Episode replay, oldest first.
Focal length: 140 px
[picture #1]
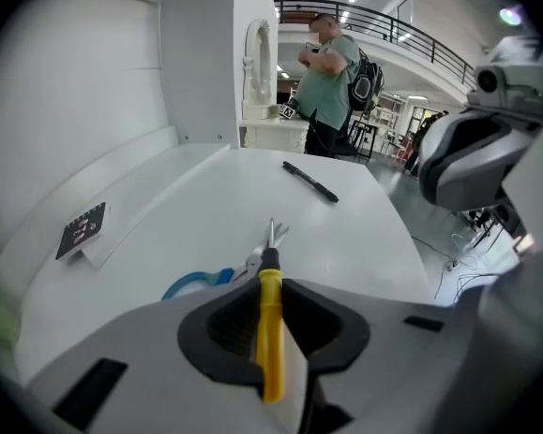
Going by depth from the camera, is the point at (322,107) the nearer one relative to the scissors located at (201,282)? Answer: No.
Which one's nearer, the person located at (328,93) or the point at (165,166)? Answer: point at (165,166)
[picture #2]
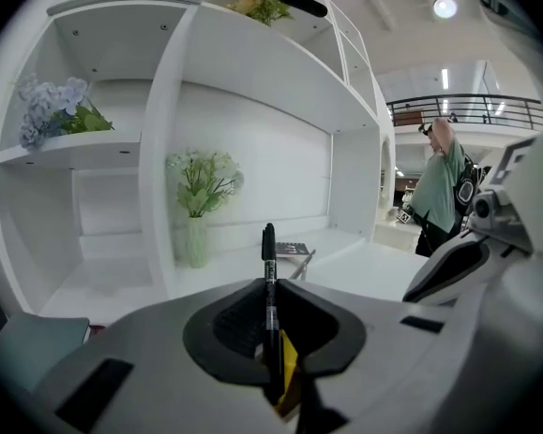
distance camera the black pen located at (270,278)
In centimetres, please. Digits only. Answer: 11.9
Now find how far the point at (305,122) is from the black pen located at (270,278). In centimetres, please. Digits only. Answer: 65.0
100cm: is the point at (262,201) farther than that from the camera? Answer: No.
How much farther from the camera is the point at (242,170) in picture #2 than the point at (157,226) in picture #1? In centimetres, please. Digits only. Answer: 26.8
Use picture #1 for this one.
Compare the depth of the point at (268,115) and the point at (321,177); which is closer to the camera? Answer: point at (321,177)
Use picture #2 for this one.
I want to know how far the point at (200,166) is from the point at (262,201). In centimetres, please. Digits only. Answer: 27.2
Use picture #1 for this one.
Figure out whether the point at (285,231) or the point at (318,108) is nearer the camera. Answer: point at (285,231)
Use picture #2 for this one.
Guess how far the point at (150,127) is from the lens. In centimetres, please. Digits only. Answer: 10.7
